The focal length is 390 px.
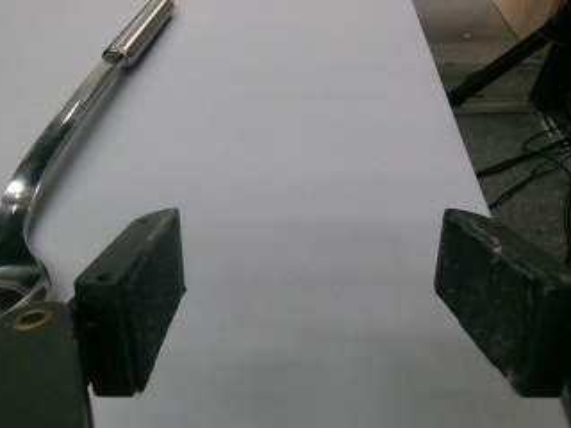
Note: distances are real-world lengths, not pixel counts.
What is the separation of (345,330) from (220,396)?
4.5 centimetres

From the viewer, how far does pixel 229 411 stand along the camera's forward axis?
0.117 meters

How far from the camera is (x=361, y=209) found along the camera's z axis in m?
0.160

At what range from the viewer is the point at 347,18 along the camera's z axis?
27.3cm

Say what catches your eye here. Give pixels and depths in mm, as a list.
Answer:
- spatula (16, 222): 168 mm

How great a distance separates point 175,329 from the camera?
0.135 metres

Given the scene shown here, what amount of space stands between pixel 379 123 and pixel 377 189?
45mm

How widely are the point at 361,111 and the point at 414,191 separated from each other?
6.0 cm

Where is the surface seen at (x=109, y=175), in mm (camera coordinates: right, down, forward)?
(-87, -19, 189)

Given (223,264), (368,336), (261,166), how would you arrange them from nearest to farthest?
1. (368,336)
2. (223,264)
3. (261,166)

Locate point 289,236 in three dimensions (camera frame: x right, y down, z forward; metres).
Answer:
(0.002, 0.009, 0.155)

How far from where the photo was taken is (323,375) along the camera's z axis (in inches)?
4.78

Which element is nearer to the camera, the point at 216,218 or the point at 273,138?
the point at 216,218

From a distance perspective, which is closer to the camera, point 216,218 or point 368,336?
point 368,336

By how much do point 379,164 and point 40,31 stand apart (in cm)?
32.5

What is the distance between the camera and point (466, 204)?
6.21 inches

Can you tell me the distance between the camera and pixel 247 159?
0.611ft

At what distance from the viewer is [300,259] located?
14.8 cm
